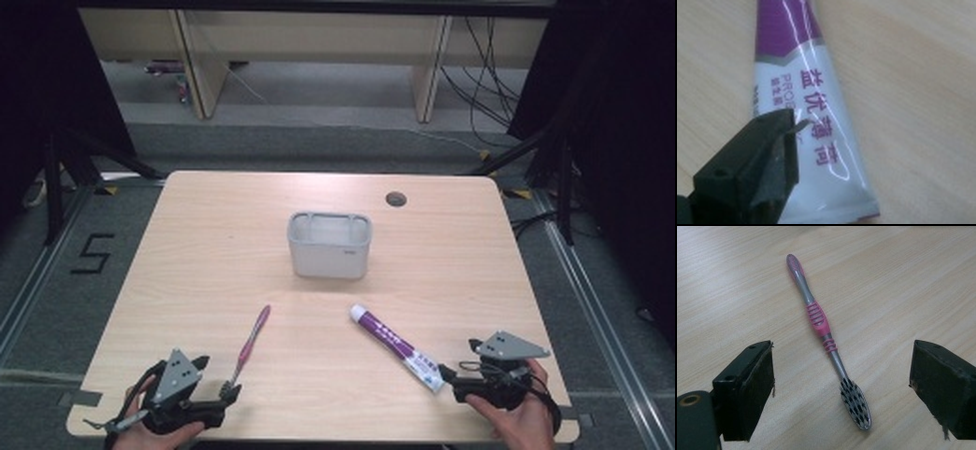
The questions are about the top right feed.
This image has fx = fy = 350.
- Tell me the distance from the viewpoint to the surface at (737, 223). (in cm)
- The camera is 6.7 cm from the surface at (737, 223).
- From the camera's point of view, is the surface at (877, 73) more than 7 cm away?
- yes
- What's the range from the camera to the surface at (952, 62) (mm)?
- Somewhere near 165 mm.
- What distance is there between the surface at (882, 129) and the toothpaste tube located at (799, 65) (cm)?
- It's about 4.4 cm.
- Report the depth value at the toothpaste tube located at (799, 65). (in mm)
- It's about 152 mm away.
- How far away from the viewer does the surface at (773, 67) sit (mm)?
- 154 mm, roughly.
